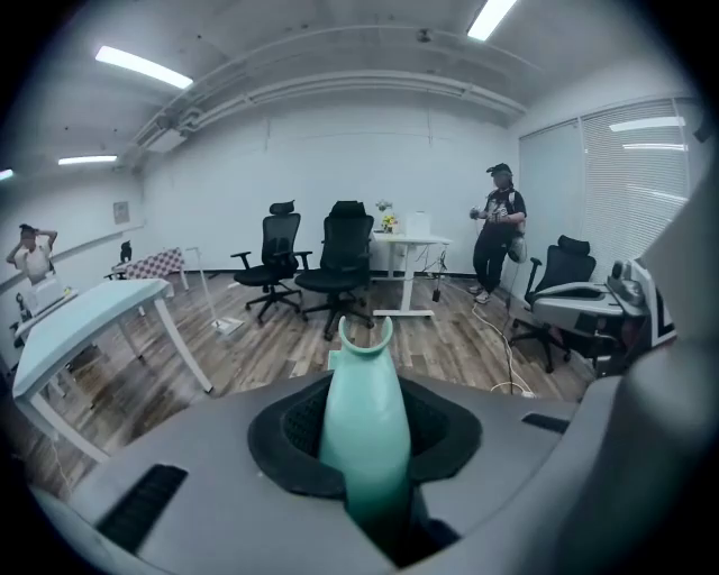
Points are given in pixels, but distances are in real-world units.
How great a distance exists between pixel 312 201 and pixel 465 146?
2490 millimetres

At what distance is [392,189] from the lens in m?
2.23

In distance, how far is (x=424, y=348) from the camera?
1.22 m

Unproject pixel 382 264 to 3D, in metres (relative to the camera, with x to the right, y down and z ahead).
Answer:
(0.361, -0.365, 2.678)

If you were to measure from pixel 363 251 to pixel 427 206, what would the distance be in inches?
57.90

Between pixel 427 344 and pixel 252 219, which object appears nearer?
pixel 427 344

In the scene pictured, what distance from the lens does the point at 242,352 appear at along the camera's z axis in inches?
44.82

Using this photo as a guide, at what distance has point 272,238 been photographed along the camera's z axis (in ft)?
5.75

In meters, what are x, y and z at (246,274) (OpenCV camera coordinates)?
(-1.121, -0.125, 1.493)

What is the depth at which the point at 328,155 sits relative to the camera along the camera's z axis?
82.32 inches

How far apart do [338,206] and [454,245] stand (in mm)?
1916

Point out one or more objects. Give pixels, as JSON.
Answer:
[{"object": "person", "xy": [497, 230]}]

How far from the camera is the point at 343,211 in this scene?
163.7 cm

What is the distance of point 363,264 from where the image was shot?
143.2cm

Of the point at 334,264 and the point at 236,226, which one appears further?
the point at 236,226

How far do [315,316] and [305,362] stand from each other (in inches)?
23.26

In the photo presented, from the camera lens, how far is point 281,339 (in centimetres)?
130.2

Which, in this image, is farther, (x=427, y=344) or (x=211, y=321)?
(x=211, y=321)
